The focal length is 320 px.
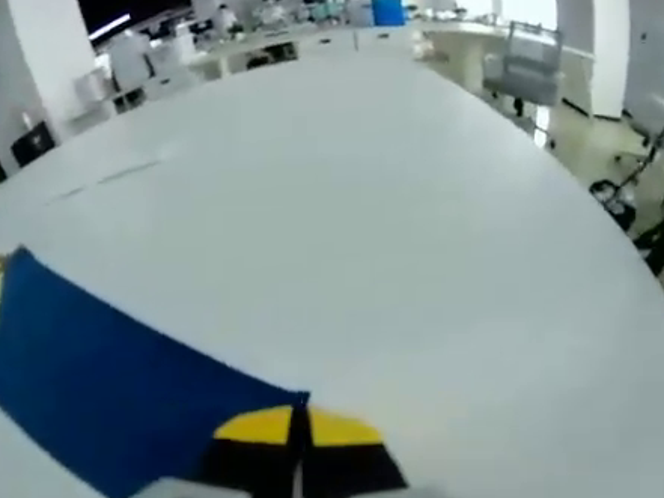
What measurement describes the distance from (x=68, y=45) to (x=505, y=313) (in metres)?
3.63

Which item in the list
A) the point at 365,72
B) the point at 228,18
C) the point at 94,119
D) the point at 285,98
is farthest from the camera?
the point at 228,18

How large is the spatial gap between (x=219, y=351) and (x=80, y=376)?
0.335 ft

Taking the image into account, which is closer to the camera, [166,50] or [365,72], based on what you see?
[365,72]

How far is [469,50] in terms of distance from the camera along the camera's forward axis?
7.072ft

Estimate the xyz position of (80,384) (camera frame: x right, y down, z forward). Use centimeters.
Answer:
(-15.4, 8.4, 13.7)

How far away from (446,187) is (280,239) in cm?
13.6

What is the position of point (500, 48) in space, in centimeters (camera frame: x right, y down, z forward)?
(152.4, -173.6, 206.4)

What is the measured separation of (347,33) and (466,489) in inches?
92.34

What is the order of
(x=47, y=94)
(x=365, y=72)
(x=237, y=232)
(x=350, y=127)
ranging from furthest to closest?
(x=47, y=94)
(x=365, y=72)
(x=350, y=127)
(x=237, y=232)

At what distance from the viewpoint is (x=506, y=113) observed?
6.793 ft

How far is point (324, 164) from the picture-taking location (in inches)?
11.23

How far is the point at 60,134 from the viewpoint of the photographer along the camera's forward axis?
1.84 metres

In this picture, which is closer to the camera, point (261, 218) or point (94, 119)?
point (261, 218)

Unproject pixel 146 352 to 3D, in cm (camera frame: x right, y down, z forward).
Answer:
(-10.8, 6.1, 15.5)

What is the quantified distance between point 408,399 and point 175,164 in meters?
0.37

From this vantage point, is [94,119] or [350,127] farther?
[94,119]

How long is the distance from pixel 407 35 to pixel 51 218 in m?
2.31

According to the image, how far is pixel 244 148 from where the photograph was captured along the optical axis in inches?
13.69

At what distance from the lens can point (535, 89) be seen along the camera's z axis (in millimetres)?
1646

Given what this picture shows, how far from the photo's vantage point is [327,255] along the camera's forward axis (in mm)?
199

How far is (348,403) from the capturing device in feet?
0.42

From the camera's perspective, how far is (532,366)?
0.12m
